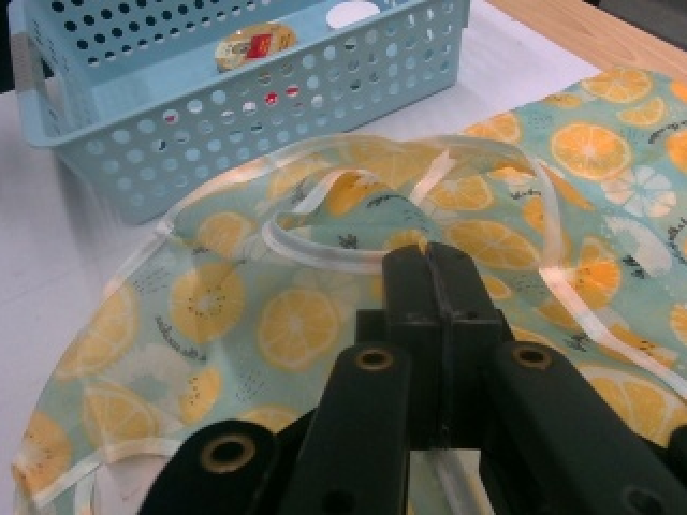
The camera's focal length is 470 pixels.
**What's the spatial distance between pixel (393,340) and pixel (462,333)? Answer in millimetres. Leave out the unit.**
12

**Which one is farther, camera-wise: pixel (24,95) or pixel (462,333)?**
pixel (24,95)

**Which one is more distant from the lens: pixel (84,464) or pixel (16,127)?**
pixel (16,127)

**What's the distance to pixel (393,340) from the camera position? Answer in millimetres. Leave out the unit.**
82

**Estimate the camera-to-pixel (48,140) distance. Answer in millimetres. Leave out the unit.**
261

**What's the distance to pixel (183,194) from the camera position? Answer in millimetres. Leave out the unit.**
326

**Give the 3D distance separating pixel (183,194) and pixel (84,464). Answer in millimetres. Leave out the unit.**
171

